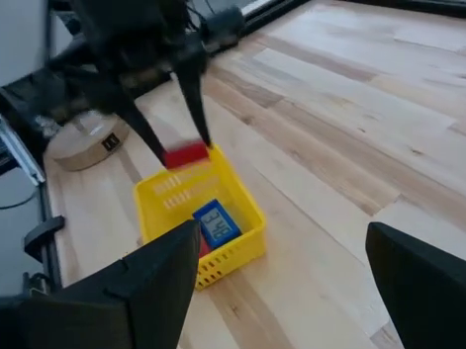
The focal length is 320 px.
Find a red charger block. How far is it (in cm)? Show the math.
Location: (189, 153)
Edges: (164, 160), (206, 147)
Size in pixels = √((206 − 164)² + (160 − 147)²) = 44 px
Physical size ≈ 3.5 cm
Depth = focal length × physical size / size in pixels = 320 × 3.5 / 44 = 25.5 cm
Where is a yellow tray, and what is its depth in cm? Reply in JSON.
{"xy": [171, 194], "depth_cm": 40.2}
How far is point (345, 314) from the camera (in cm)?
27.4
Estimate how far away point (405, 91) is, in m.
0.455
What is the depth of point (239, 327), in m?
0.292
